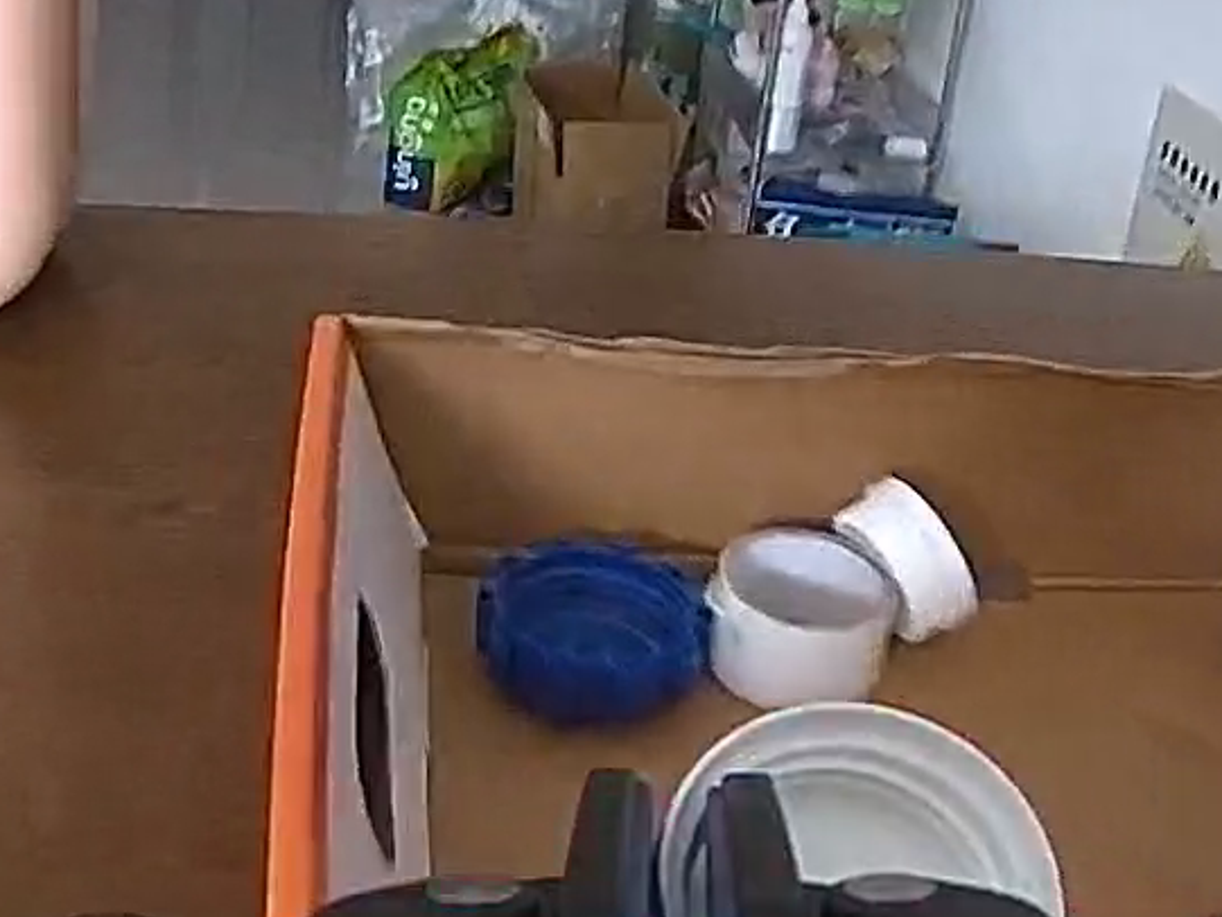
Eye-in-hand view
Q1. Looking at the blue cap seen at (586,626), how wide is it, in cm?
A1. About 5.2 centimeters across.

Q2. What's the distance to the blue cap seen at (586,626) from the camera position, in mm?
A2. 379 millimeters or so.

